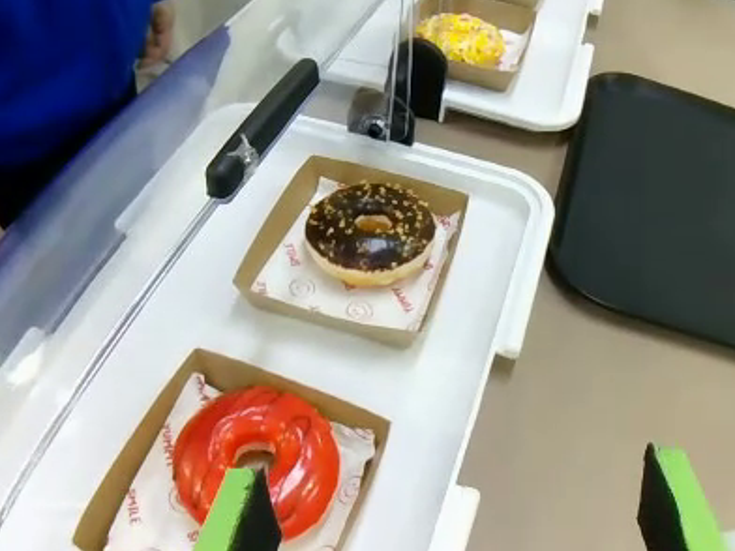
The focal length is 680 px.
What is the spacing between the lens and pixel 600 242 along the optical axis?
530 mm

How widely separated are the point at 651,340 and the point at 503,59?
1.188 feet

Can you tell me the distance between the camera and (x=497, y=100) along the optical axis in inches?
25.26

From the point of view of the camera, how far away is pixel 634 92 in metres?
0.682

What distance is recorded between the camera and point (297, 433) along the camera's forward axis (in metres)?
0.367

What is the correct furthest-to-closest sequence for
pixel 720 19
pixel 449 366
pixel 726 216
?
pixel 720 19, pixel 726 216, pixel 449 366

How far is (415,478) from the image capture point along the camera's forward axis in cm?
38.9

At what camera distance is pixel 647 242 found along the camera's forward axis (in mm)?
533

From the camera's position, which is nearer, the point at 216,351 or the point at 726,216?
the point at 216,351

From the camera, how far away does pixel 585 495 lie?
0.388 m

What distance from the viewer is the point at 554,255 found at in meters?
0.505

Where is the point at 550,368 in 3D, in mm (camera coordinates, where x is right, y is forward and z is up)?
(124, 449, -64)

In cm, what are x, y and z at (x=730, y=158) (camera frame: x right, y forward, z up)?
(36.9, 61.9, 12.0)

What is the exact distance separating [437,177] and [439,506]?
281 millimetres

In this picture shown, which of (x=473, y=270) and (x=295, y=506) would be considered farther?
(x=473, y=270)

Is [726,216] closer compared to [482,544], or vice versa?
[482,544]

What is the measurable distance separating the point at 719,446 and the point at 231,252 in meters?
0.376

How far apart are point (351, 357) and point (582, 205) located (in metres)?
0.250

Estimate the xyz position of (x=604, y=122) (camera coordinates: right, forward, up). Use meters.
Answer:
(0.236, 0.640, 0.153)

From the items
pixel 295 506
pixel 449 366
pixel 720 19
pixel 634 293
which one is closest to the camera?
pixel 295 506

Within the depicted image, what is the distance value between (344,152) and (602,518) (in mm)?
348

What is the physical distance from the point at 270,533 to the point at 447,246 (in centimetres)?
38.9

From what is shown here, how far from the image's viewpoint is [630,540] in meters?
0.367
